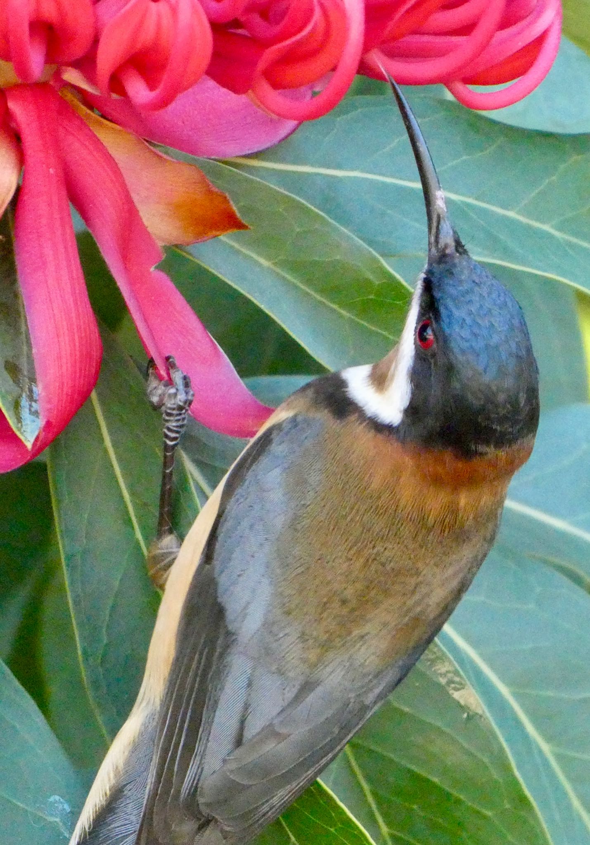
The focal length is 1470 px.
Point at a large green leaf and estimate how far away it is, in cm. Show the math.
Pixel: (112, 531)
Opposite edges: (105, 331), (109, 737)
Apparent size = √((109 − 105)² + (737 − 331)²) = 406 px
Real size ≈ 5.1 cm
Depth = focal length × real size / apparent size = 1470 × 5.1 / 406 = 18.5 cm
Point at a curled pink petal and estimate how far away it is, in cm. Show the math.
Pixel: (152, 286)
Opposite edges: (61, 100), (241, 435)
Apparent size = √((241 − 61)² + (435 − 100)²) = 380 px
Real size ≈ 4.3 cm
Depth = focal length × real size / apparent size = 1470 × 4.3 / 380 = 16.6 cm
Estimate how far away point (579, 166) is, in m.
0.203
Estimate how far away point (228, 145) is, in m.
0.175
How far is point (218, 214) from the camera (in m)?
0.169
